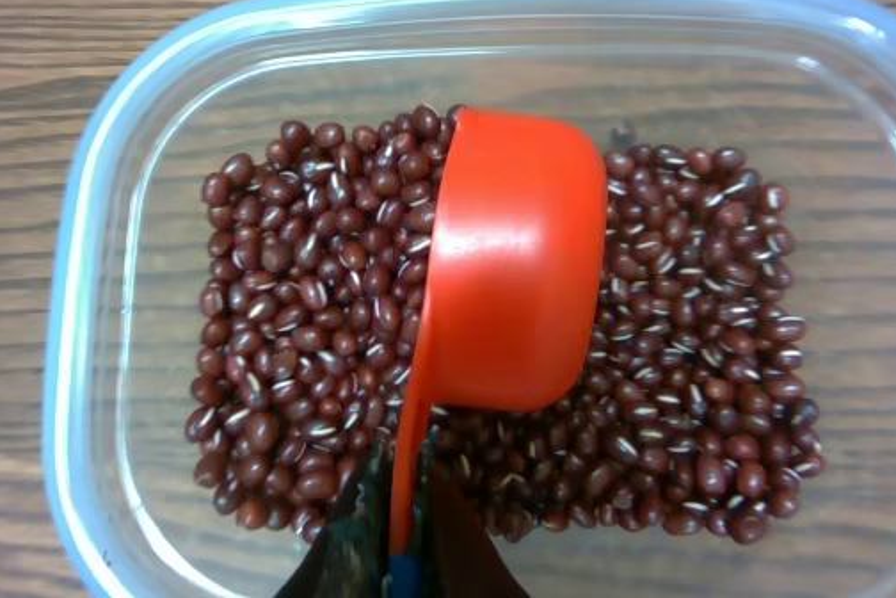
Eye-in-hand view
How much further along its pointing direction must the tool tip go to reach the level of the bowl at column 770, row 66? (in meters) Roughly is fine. Roughly 0.12 meters.
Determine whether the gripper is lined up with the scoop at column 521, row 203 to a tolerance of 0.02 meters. No
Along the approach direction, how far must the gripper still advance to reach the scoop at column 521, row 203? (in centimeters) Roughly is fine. 2 centimeters or so.
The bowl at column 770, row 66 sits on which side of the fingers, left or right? Right, judging by the image.
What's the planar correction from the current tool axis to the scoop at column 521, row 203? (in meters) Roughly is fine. It's 0.02 meters right and 0.04 meters up.
